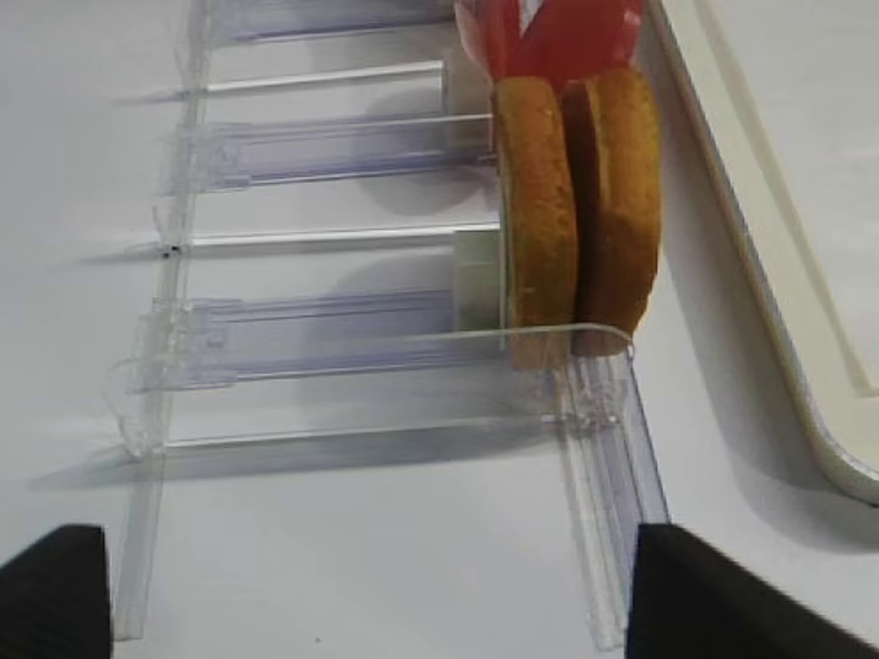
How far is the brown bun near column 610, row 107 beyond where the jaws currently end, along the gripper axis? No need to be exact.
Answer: About 7 inches.
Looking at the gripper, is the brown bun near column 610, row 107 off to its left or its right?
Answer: Right.
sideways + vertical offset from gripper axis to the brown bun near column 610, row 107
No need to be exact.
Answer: 3 inches to the right, then 2 inches up.
